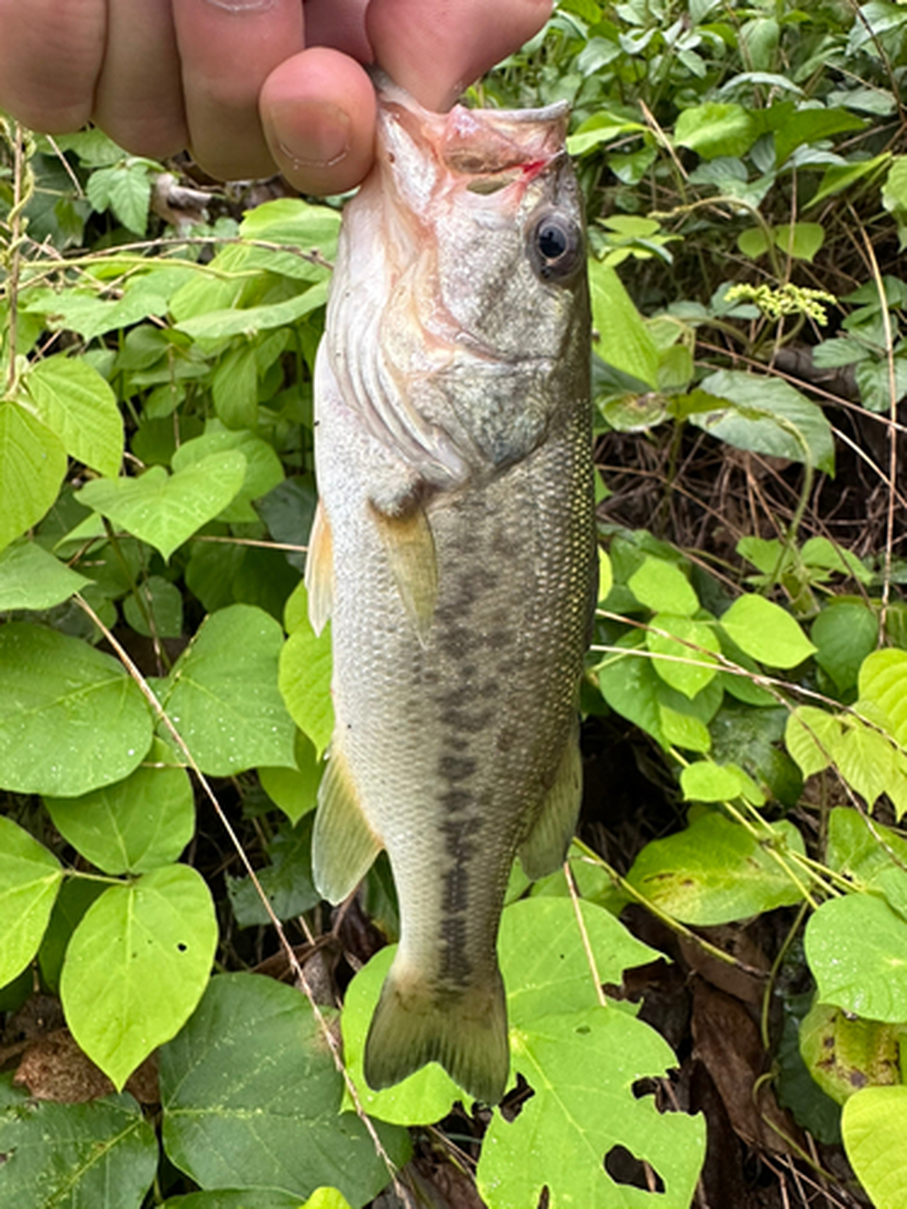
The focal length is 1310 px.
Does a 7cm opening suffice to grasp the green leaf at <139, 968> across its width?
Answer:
yep
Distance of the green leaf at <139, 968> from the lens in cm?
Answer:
29.1cm
